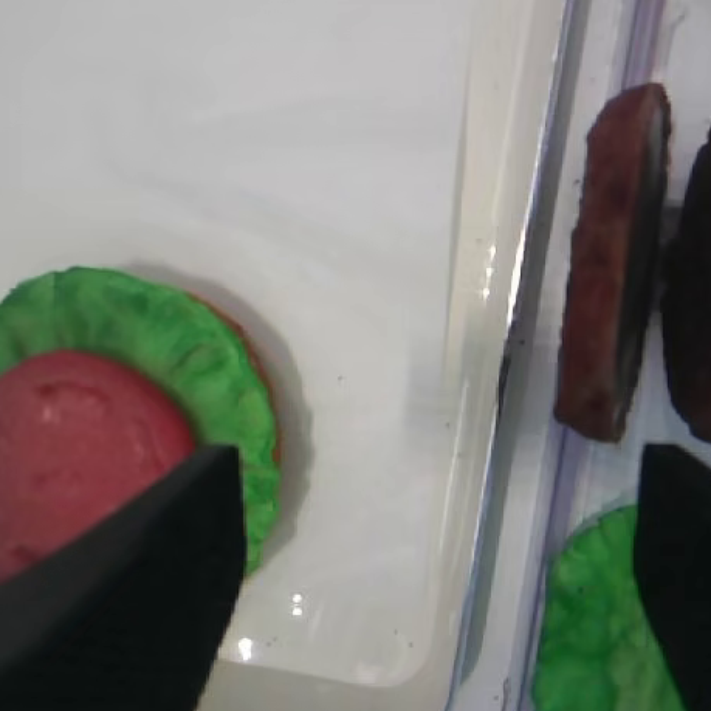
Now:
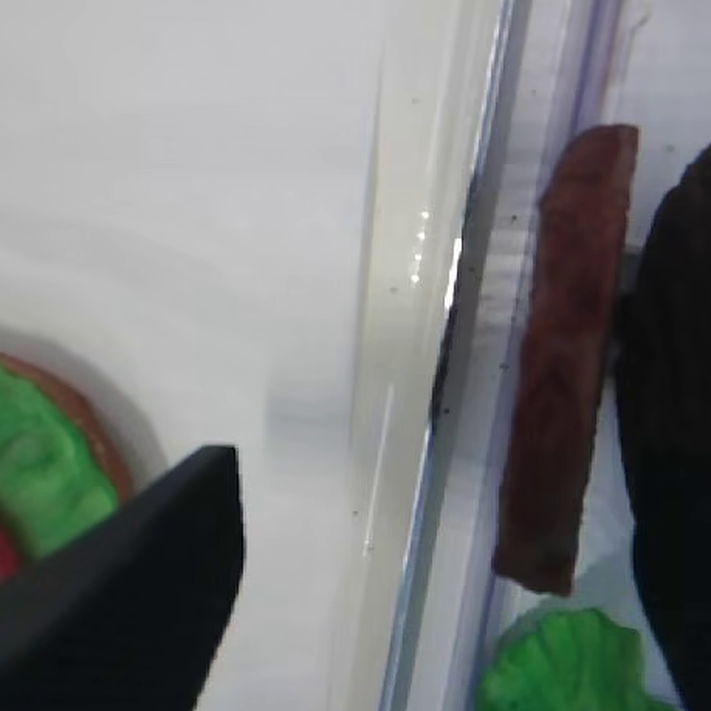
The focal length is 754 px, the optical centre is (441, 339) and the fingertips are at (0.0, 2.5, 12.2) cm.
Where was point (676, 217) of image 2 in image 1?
[704, 165]
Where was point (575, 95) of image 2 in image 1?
[625, 80]
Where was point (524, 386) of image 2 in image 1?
[574, 263]
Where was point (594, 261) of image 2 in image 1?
[623, 170]
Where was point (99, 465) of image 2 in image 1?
[256, 372]
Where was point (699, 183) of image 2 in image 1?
out of view
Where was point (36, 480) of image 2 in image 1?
[208, 382]
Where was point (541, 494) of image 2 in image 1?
[587, 341]
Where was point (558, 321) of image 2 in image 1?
[597, 213]
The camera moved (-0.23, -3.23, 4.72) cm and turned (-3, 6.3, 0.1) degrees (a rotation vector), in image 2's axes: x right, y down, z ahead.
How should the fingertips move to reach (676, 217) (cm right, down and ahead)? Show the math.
In image 1: (704, 165)
Lens distortion: small
Corrected for the turn = (704, 165) rotated by (3, -6.3, -0.1) degrees = (617, 129)
Disparity in y = 129 - 217 = -88 px
Pixels from centre = 129 - 339 = -210 px
Depth = (focal length * move down - pixels from centre * move ahead) / disparity = (754 * (-3.23) - (-210) * 4.72) / (-88) = (-2435.42 - (-991.2)) / (-88) = -1444.22 / (-88) = 16.4 cm
Right of the camera = (x - centre x) * depth / focal length = (676 - 441) * 16.4 / 754 = 5.1 cm
Down from the camera = (y - centre y) * depth / focal length = (217 - 339) * 16.4 / 754 = -2.7 cm
From the fingertips = (right, down, depth) - fingertips = (5.1, -2.7, 16.4) - (0.0, 2.5, 12.2) = (5.1, -5.2, 4.2) cm
Between the fingers? no
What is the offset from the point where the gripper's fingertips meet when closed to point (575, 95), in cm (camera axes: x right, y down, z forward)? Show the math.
In image 1: (625, 80)
Lens distortion: small
Corrected for the turn = (625, 80) rotated by (3, -6.3, -0.1) degrees = (541, 41)
Disparity in y = 41 - 95 = -54 px
Pixels from centre = 41 - 339 = -298 px
Depth = (focal length * move down - pixels from centre * move ahead) / disparity = (754 * (-3.23) - (-298) * 4.72) / (-54) = (-2435.42 - (-1406.56)) / (-54) = -1028.86 / (-54) = 19.1 cm
Right of the camera = (x - centre x) * depth / focal length = (575 - 441) * 19.1 / 754 = 3.4 cm
Down from the camera = (y - centre y) * depth / focal length = (95 - 339) * 19.1 / 754 = -6.2 cm
From the fingertips = (right, down, depth) - fingertips = (3.4, -6.2, 19.1) - (0.0, 2.5, 12.2) = (3.4, -8.7, 6.9) cm
Between the fingers? no
